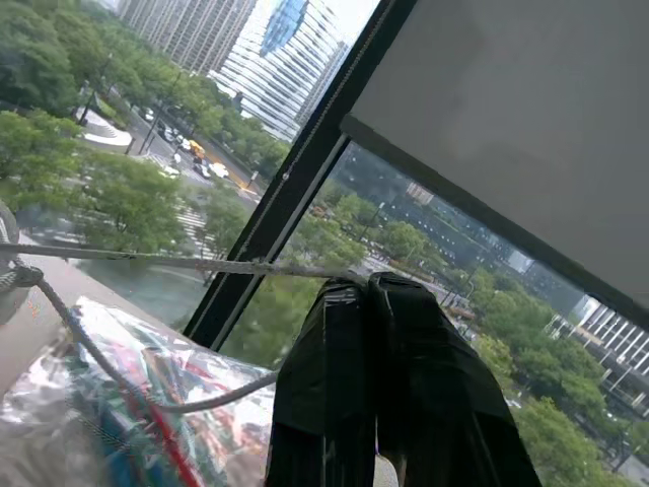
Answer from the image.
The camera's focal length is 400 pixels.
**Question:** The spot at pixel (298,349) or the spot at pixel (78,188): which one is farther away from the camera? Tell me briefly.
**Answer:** the spot at pixel (78,188)

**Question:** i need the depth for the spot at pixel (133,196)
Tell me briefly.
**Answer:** It's 93.4 centimetres away.

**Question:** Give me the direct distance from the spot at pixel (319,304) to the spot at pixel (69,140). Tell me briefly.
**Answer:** About 101.1 centimetres, straight-line.

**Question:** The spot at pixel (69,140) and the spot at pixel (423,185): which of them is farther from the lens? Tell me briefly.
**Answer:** It would be the spot at pixel (69,140).

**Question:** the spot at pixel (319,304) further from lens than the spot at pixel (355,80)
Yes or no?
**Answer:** No

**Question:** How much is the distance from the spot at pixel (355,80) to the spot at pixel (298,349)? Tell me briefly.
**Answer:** 80.1 centimetres or so.

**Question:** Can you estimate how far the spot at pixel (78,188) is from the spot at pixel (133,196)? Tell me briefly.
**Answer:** That's roughly 12.1 centimetres.

